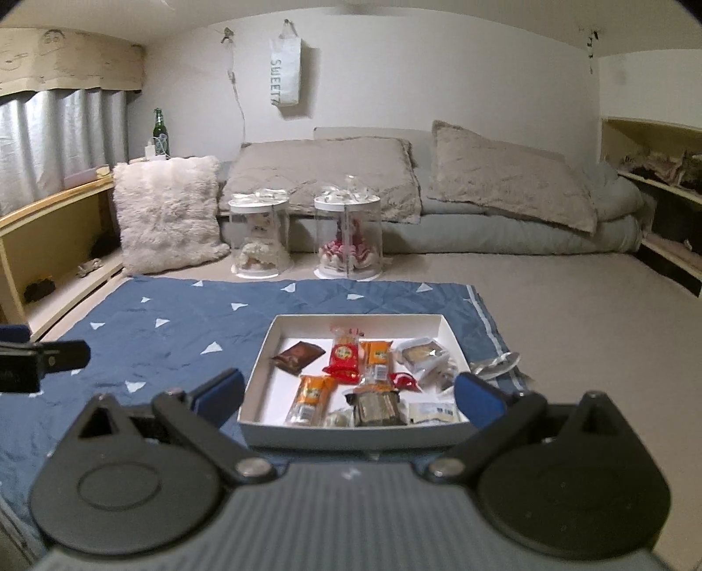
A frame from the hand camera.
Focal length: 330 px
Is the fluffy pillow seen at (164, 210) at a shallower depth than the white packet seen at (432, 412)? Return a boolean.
False
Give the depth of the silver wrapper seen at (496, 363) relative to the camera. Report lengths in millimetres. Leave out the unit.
521
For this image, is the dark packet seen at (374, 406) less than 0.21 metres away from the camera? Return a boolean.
False
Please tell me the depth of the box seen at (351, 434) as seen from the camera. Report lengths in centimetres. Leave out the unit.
37.3
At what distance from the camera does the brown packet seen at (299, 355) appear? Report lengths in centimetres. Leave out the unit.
55.9
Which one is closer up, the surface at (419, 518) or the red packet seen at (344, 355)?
surface at (419, 518)
